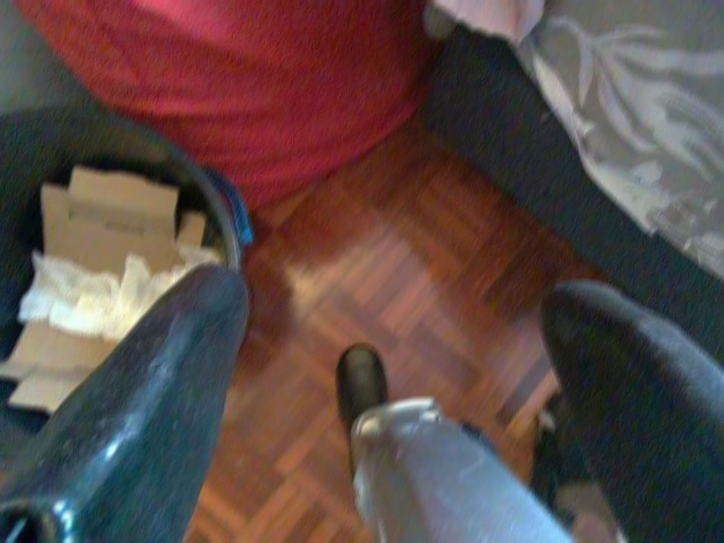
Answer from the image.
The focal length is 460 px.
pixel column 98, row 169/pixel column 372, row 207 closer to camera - Pixel column 98, row 169
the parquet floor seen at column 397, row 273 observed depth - 68.7 cm
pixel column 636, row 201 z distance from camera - 49.5 cm
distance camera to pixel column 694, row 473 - 6.0 cm
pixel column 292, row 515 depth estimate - 63.2 cm
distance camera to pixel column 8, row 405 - 41.8 cm
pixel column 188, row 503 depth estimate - 7.1 cm
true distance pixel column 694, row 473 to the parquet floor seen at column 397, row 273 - 62.7 cm
